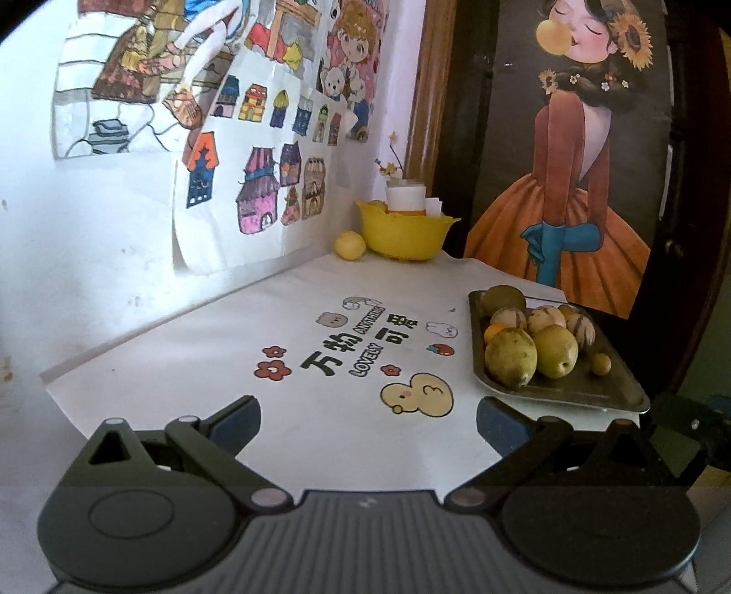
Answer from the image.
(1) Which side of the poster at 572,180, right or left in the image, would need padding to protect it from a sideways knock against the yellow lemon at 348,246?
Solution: left
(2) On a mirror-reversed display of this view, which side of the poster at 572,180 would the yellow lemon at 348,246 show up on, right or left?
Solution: right
